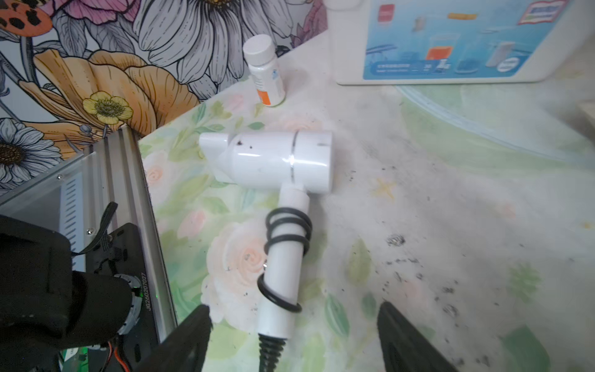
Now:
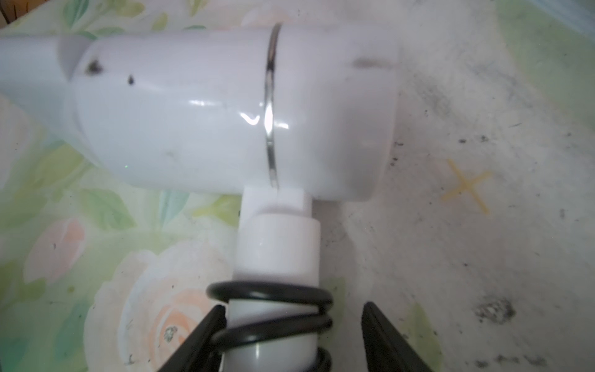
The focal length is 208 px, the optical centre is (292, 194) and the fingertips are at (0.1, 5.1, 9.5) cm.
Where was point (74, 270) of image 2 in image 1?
[201, 232]
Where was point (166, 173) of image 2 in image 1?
[254, 181]
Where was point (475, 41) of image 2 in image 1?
[391, 124]
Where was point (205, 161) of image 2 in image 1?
[270, 175]
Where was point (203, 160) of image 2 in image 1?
[269, 174]
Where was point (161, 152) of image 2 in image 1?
[256, 169]
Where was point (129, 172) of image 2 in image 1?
[242, 179]
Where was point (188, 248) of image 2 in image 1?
[254, 220]
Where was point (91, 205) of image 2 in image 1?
[208, 204]
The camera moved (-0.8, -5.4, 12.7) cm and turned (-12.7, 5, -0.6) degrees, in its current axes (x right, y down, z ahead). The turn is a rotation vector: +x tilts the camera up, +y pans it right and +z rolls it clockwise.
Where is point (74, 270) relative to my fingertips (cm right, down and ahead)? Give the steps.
In image 1: (201, 232)
Lens distortion: small
Without the rotation = (201, 232) rotated by (12.7, -5, 0.6) degrees = (180, 185)
Parallax in x = 180 - 74 = 106 px
Pixels from centre = 180 - 292 = -112 px
Depth = (focal length * move right - pixels from centre * move ahead) / parallax = (208 * (-0.8) - (-112) * 12.7) / 106 = (-166.4 - (-1422.4)) / 106 = 1256 / 106 = 11.8 cm
Right of the camera ~ -12.4 cm
Down from the camera ~ 4.0 cm
From the fingertips = (right, down, depth) - fingertips = (-12.4, 4.0, 11.8) - (0.1, 5.1, 9.5) = (-12.5, -1.1, 2.3) cm
Between the fingers? no
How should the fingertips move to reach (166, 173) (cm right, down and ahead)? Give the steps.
In image 1: (254, 181)
Lens distortion: small
Without the rotation = (254, 181) rotated by (12.7, -5, 0.6) degrees = (233, 132)
Parallax in x = 233 - 166 = 67 px
Pixels from centre = 233 - 292 = -59 px
Depth = (focal length * move right - pixels from centre * move ahead) / parallax = (208 * (-0.8) - (-59) * 12.7) / 67 = (-166.4 - (-749.3)) / 67 = 582.9 / 67 = 8.7 cm
Right of the camera = (x - centre x) * depth / focal length = (166 - 292) * 8.7 / 208 = -5.3 cm
Down from the camera = (y - centre y) * depth / focal length = (173 - 194) * 8.7 / 208 = -0.9 cm
From the fingertips = (right, down, depth) - fingertips = (-5.3, -0.9, 8.7) - (0.1, 5.1, 9.5) = (-5.4, -6.0, -0.8) cm
Between the fingers? no
